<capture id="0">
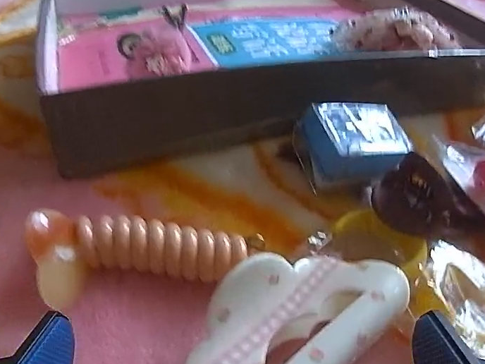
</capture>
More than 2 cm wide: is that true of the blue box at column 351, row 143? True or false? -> true
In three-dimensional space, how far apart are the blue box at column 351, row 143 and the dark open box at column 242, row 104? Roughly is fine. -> 5 cm
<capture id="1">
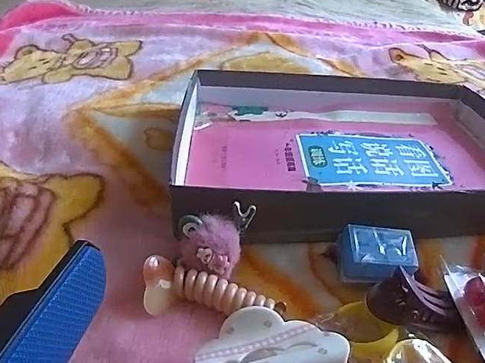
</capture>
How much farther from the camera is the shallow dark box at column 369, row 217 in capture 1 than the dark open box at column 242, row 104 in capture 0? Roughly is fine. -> 11 cm
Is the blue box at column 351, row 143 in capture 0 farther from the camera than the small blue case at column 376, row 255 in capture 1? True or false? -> false
